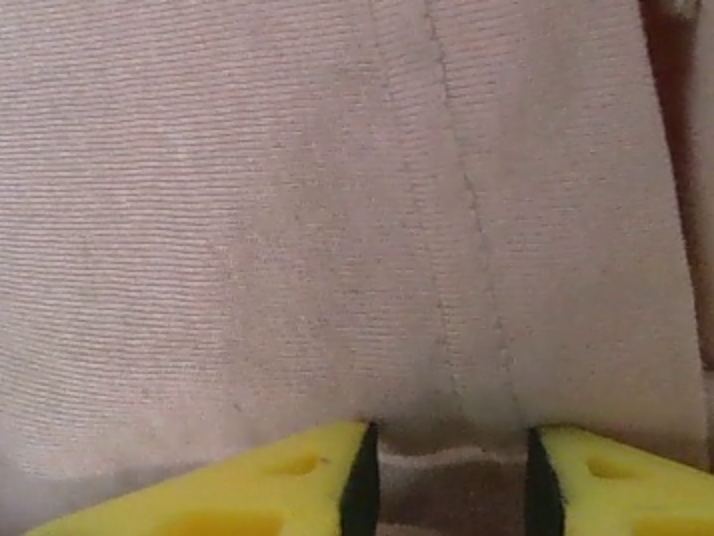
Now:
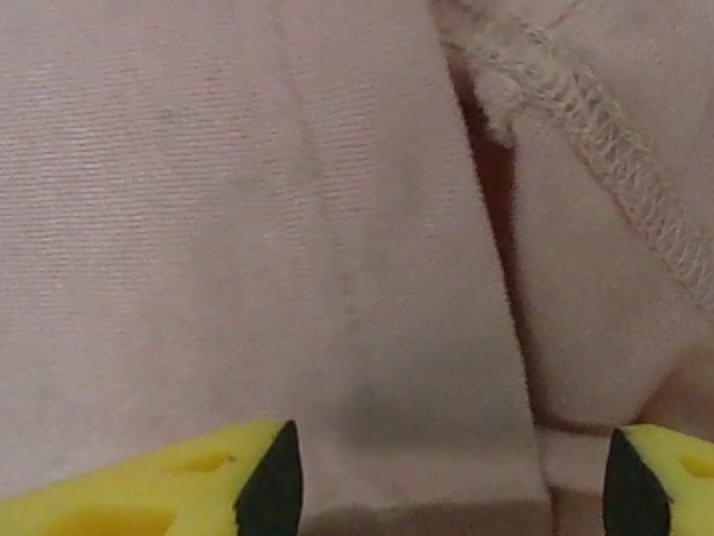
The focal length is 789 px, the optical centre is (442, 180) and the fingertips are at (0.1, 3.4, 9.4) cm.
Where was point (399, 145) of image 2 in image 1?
[546, 13]
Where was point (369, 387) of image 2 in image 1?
[499, 323]
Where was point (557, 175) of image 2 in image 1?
out of view
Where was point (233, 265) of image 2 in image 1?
[335, 170]
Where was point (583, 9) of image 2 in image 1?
out of view
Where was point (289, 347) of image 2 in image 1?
[402, 269]
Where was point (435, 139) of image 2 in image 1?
[593, 4]
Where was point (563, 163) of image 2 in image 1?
out of view
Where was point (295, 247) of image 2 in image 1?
[410, 148]
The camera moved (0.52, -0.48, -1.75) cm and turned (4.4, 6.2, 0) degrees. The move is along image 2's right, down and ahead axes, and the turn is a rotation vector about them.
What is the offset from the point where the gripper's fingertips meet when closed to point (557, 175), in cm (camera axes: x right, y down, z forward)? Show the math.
Same point in image 1: out of view, so can't triangulate
Depth ≈ 9.2 cm
Right of the camera = (x - centre x) · depth / focal length = (557 - 442) · 9.2 / 789 = 1.3 cm
Down from the camera = (y - centre y) · depth / focal length = (175 - 180) · 9.2 / 789 = -0.1 cm
Offset = (right, down, depth) - fingertips = (1.3, -0.1, 9.2) - (0.1, 3.4, 9.4) = (1.2, -3.5, -0.2) cm
Would closing now pinch that exact spot? no
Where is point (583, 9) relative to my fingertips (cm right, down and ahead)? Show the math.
Same point in image 1: out of view, so can't triangulate
Depth ≈ 9.1 cm
Right of the camera = (x - centre x) · depth / focal length = (583 - 442) · 9.1 / 789 = 1.6 cm
Down from the camera = (y - centre y) · depth / focal length = (9 - 180) · 9.1 / 789 = -2.0 cm
Offset = (right, down, depth) - fingertips = (1.6, -2.0, 9.1) - (0.1, 3.4, 9.4) = (1.5, -5.4, -0.3) cm
Would closing now pinch that exact spot? no
